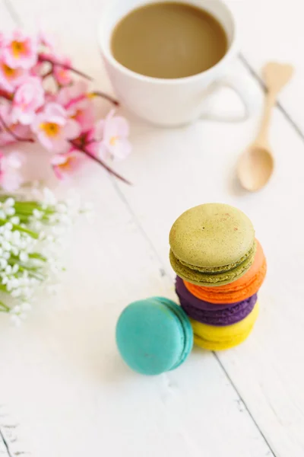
[request] In the real world, how wide is the green macaron at column 212, row 244?
[A] 0.025 m
[B] 0.043 m
[reply] B
[request] Teleop here, how wide is the turquoise macaron at column 153, row 336 so I can set the jaws?
[A] 0.043 m
[B] 0.076 m
[reply] A
[request] How much distance separates the camera from the yellow macaron at column 223, row 333?
[A] 0.464 m
[B] 0.664 m
[reply] A
